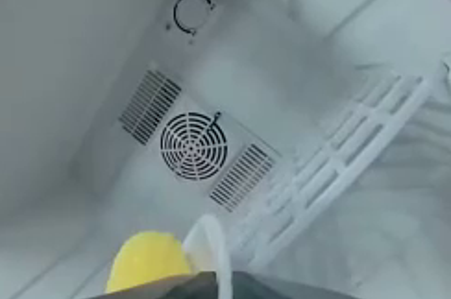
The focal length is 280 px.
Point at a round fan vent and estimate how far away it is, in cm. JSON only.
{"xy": [191, 143], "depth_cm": 32.4}
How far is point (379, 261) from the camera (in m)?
0.28
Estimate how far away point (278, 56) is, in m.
0.29
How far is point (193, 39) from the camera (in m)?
0.30
